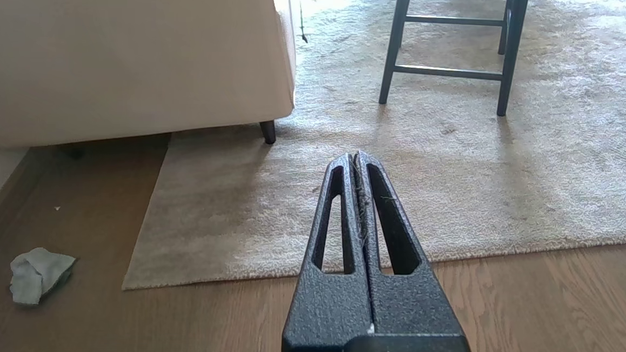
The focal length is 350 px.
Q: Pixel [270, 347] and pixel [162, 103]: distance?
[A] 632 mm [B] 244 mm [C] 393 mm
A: [A] 632 mm
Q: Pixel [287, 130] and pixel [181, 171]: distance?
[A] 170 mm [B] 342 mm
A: [B] 342 mm
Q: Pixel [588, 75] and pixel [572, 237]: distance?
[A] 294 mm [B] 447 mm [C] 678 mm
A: [C] 678 mm
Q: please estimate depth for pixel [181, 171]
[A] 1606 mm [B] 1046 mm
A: [B] 1046 mm
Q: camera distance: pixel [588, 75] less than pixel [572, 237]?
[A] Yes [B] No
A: [B] No
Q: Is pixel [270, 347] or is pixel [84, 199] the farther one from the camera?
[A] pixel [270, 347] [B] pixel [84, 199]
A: [B] pixel [84, 199]
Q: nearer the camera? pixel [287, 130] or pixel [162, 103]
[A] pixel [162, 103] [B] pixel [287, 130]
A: [A] pixel [162, 103]
